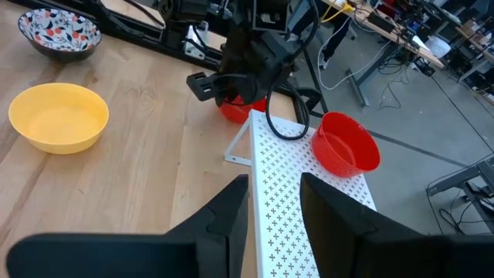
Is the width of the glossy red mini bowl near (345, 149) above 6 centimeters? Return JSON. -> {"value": true}
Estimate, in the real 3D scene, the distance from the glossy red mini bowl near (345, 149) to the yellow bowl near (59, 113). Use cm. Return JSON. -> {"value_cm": 49.4}
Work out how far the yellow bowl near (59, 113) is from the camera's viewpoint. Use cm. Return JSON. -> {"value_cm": 40.3}
